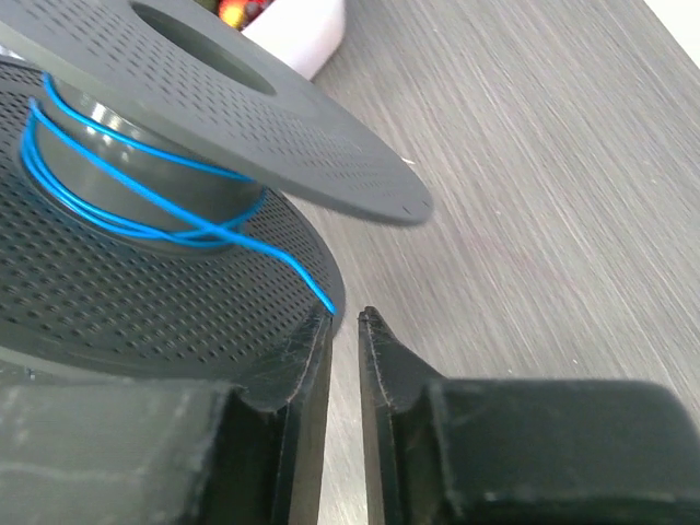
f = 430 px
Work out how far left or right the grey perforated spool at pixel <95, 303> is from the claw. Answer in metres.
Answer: 0.07 metres to the left
